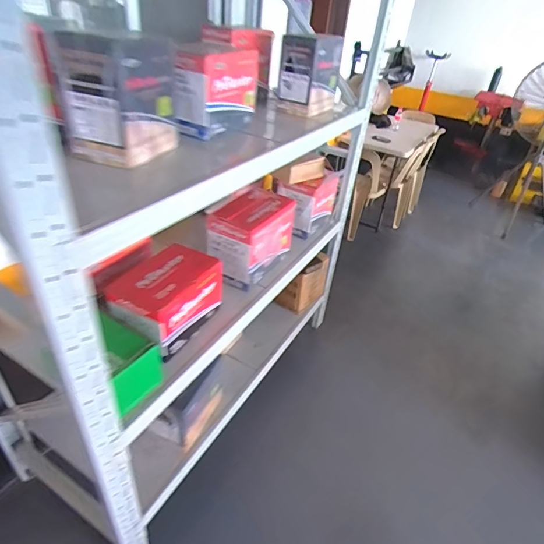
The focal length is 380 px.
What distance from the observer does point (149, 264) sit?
43.21 inches

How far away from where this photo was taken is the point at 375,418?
170.6 centimetres

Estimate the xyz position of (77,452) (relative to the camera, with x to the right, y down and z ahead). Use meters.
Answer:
(-0.739, 0.684, 1.443)

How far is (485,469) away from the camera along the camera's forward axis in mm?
1570

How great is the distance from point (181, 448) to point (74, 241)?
92.7 cm

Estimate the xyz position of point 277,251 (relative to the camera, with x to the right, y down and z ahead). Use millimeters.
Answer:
(20, -71, 1340)

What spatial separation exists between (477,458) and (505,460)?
0.382 ft

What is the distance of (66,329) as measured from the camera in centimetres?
63.1

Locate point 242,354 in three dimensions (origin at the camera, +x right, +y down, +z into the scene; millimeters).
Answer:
(-128, 357, 1649)

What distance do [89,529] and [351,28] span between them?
2.77m

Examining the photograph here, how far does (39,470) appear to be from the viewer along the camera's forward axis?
1.42 metres

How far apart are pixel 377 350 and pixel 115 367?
1.43m

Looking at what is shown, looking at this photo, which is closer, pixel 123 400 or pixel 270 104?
pixel 123 400

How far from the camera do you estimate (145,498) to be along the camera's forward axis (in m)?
1.23

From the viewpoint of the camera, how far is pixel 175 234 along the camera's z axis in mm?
1284

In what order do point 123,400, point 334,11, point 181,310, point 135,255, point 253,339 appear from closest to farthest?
point 123,400 → point 181,310 → point 135,255 → point 253,339 → point 334,11

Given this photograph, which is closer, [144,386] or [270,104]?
[144,386]

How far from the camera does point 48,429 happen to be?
4.457ft

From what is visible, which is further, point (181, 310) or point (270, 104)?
point (270, 104)

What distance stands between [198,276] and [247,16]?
3.708ft

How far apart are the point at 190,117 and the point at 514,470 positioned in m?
1.81

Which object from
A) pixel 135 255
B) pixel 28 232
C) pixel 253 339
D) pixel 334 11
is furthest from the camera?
pixel 334 11

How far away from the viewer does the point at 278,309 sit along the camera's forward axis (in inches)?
70.76
